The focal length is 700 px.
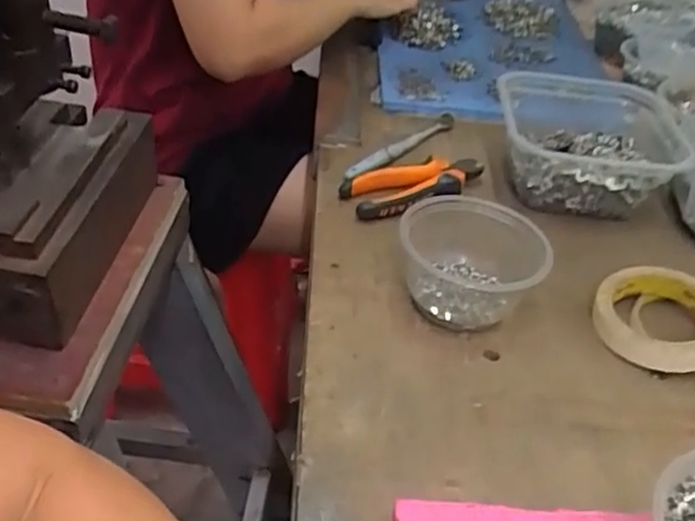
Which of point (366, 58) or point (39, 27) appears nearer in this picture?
point (39, 27)

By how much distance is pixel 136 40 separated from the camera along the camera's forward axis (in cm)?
88.9

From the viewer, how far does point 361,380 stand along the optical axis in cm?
49.4

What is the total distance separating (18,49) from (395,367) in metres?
0.34

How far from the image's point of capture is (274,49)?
81.4 centimetres

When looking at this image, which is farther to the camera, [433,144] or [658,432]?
[433,144]

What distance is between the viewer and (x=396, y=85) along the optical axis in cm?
82.8

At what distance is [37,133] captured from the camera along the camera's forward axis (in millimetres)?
601

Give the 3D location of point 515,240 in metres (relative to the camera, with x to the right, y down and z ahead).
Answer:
(0.136, -0.016, 0.562)

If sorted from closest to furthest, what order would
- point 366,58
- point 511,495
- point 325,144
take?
point 511,495
point 325,144
point 366,58

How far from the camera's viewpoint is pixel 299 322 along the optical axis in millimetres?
1547

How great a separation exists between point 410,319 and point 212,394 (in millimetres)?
470

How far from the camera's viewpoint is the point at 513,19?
1021 millimetres

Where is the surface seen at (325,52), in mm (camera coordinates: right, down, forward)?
(-28, -268, 903)

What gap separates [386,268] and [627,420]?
0.708 ft

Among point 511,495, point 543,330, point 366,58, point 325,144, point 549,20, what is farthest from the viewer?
point 549,20

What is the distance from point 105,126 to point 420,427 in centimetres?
37.4

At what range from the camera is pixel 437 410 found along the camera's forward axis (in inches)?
18.84

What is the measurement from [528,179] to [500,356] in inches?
8.22

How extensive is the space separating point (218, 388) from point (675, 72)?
711 millimetres

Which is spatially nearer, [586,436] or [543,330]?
[586,436]

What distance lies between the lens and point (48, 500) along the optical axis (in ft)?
1.01

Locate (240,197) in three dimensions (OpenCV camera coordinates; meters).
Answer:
(-0.147, -0.087, 0.973)
